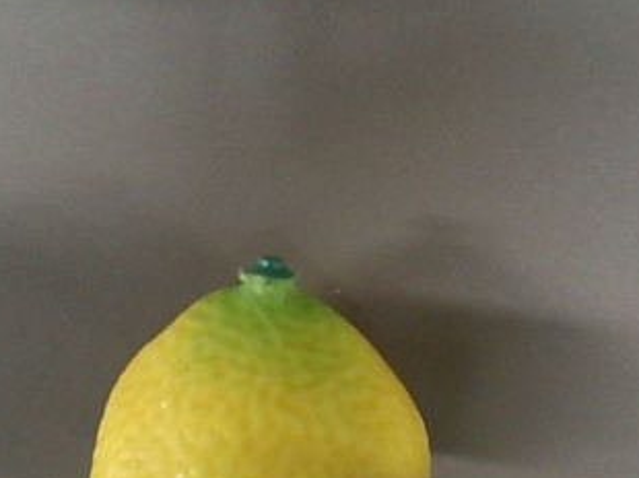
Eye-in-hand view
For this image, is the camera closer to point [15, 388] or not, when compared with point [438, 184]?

no

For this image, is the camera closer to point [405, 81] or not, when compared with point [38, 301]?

yes

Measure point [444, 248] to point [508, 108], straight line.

Roughly 3.1 cm.

